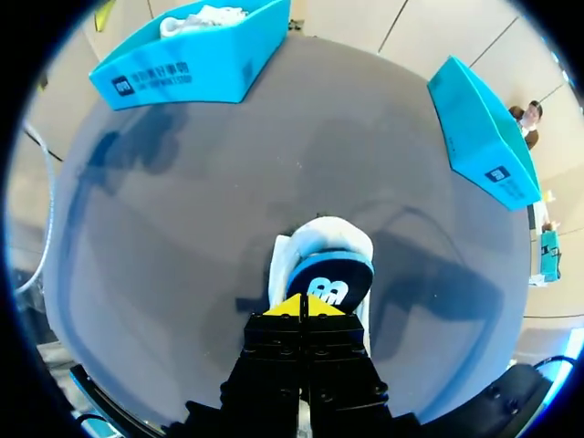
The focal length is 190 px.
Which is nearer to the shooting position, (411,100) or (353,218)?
(353,218)

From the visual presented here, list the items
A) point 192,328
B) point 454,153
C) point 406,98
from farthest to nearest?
1. point 406,98
2. point 454,153
3. point 192,328

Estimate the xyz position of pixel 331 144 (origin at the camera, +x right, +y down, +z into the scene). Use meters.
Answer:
(0.038, -0.114, 0.257)

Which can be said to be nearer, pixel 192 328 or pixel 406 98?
pixel 192 328

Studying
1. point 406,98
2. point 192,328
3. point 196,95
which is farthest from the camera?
point 406,98

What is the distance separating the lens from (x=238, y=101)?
0.809ft

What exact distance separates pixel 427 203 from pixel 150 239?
0.416 m

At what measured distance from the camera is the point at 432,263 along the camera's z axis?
0.815 feet

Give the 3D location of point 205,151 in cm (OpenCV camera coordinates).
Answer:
(-13.9, -10.2, 22.9)

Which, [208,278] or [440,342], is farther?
[440,342]

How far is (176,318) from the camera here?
18.2cm

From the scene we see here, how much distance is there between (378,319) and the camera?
0.723ft

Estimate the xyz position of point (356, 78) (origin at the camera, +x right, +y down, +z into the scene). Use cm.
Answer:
(10.5, -30.2, 30.2)

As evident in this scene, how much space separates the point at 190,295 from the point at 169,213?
0.108m

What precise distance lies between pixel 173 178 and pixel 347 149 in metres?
0.250

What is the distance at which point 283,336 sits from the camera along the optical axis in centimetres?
7.2

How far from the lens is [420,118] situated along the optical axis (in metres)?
0.308

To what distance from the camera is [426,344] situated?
0.730 ft

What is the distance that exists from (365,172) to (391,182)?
45 millimetres

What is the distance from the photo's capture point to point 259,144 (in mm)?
241

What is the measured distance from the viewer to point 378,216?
0.809 ft

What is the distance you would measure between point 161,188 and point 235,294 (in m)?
0.178

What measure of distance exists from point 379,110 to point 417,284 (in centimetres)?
30.1
